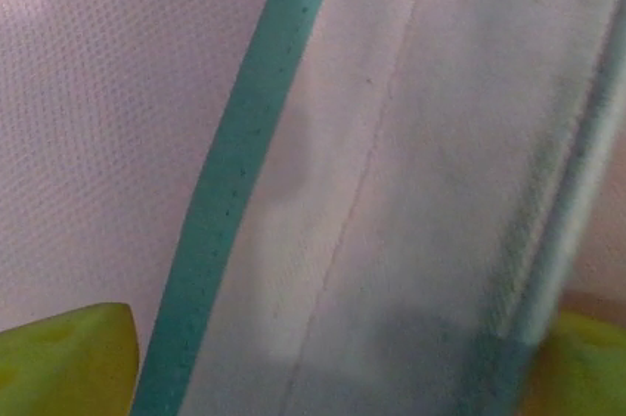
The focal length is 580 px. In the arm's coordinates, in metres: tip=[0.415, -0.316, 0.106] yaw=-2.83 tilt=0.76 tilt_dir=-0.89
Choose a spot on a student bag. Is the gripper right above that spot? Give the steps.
Student bag: pixel (107, 98)
Going straight down, the gripper lands at: (324, 335)
Error right in the image ≈ -0.052 m
Error up in the image ≈ 0.046 m
Image right, in the arm's axes = (cos(yaw), sin(yaw)) = (cos(-2.83), sin(-2.83)) = (-0.952, -0.307)
Image up, in the arm's axes = (-sin(yaw), cos(yaw)) = (0.307, -0.952)
Move = error right × image right + error up × image up = -0.052 × (-0.952, -0.307) + 0.046 × (0.307, -0.952) = (0.064, -0.028) m
New position = tip + move = (0.415, -0.316) + (0.064, -0.028) = (0.479, -0.344) m
Distance to move = √(0.064² + (-0.028)²) = 0.070 m
Lined up (within 0.02 m)? 0.070 ≥ 0.02, so no
